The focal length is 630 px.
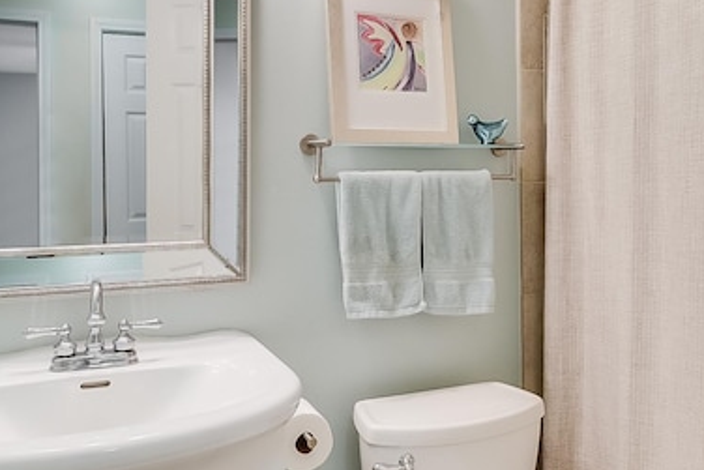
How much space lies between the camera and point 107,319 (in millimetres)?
1330

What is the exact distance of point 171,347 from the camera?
4.34 feet

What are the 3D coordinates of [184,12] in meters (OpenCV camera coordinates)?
(-0.35, -0.48, 1.35)

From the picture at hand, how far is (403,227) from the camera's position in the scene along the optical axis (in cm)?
149

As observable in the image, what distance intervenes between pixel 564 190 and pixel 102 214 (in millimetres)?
1106

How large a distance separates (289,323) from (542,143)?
0.84m

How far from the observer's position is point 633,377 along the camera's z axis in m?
1.38

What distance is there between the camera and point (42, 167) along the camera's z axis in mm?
1276

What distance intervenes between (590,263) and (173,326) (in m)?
0.99

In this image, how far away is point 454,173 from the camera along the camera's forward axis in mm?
1541

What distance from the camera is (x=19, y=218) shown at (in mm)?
1265

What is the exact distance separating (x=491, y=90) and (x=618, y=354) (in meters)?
0.73

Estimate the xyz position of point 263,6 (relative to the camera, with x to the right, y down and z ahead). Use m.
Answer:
(-0.20, -0.51, 1.41)

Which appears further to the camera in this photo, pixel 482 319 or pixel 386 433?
pixel 482 319

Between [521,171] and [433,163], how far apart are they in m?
0.26

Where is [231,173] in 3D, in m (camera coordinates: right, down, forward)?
(-0.26, -0.14, 1.40)

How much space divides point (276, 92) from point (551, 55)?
73 cm

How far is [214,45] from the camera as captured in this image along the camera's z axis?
1369 millimetres

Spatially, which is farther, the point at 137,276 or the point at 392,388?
the point at 392,388

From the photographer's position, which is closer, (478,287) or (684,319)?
(684,319)

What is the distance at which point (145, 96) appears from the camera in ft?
4.40
